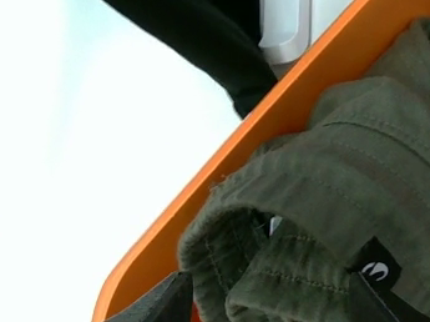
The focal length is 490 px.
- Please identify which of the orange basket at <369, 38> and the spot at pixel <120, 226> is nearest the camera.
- the orange basket at <369, 38>
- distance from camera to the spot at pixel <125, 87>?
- about 45.2cm
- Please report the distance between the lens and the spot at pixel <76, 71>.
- about 48.2cm
